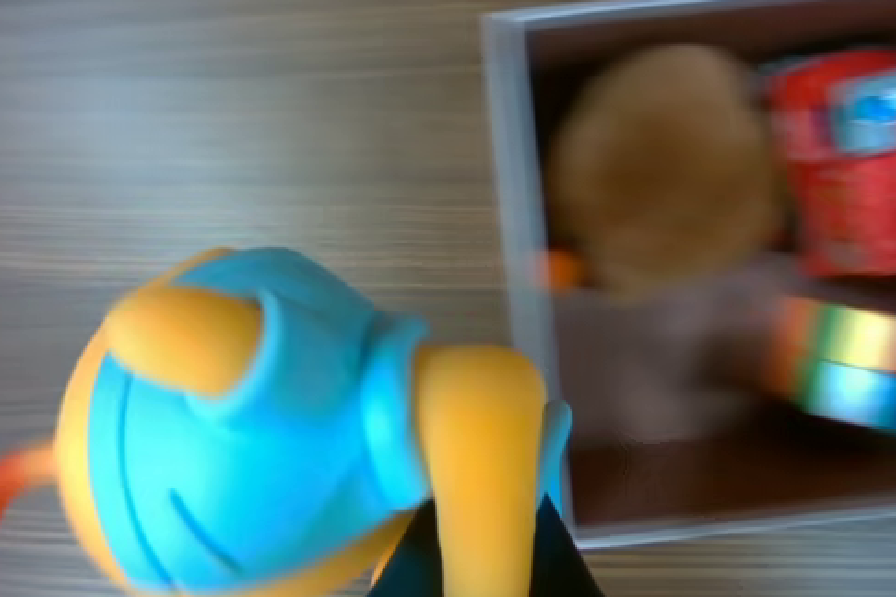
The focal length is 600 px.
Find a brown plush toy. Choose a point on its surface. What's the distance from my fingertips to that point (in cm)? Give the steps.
Where the fingertips would meet: at (488, 502), depth ≈ 9.5 cm
Brown plush toy: at (662, 172), depth ≈ 22.5 cm
Ahead = object depth - fingertip depth = 22.5 - 9.5 = 13.0 cm
Right of the fingertips ≈ 6.4 cm
Down from the fingertips ≈ -7.8 cm
Total distance = √(ahead² + right² + down²) = √(13.0² + 6.4² + (-7.8)²) = 16.5 cm
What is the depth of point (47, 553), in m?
0.313
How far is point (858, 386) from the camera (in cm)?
24.9
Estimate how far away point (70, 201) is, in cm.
29.8
